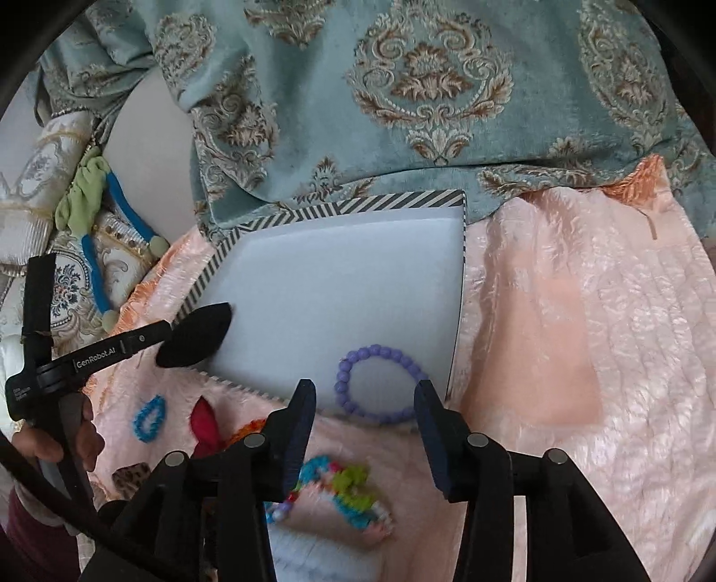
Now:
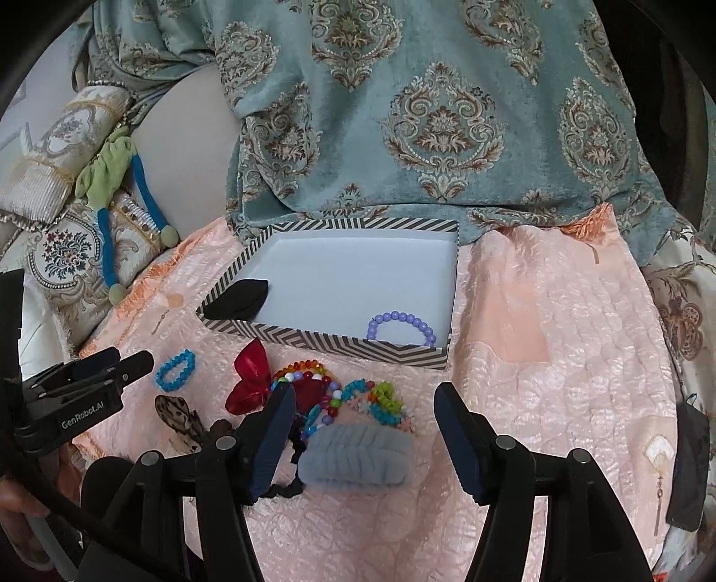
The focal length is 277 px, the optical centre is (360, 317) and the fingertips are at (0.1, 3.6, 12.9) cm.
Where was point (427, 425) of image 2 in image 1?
[408, 528]
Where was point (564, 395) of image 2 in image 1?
[613, 473]
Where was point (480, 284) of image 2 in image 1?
[501, 290]
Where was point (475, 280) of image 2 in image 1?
[494, 283]
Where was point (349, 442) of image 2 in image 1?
[291, 562]
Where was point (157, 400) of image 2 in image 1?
[116, 475]
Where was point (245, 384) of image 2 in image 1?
[202, 447]
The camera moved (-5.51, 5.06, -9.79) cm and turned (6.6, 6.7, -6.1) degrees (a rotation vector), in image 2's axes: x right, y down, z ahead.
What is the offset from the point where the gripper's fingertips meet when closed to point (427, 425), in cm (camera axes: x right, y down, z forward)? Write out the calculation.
In image 1: (408, 528)
Lens distortion: too large to triangulate
Depth ≈ 21.2 cm
Right of the camera ≈ 5.5 cm
Down from the camera ≈ 8.9 cm
Offset = (right, down, depth) - fingertips = (5.5, 8.9, 21.2) - (0.1, 3.6, 12.9) = (5.4, 5.3, 8.3) cm
Between the fingers? no
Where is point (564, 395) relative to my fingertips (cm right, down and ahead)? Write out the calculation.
In image 1: (613, 473)
Lens distortion: too large to triangulate
Depth ≈ 19.6 cm
Right of the camera ≈ 18.7 cm
Down from the camera ≈ 7.2 cm
Offset = (right, down, depth) - fingertips = (18.7, 7.2, 19.6) - (0.1, 3.6, 12.9) = (18.6, 3.6, 6.7) cm
Between the fingers? no
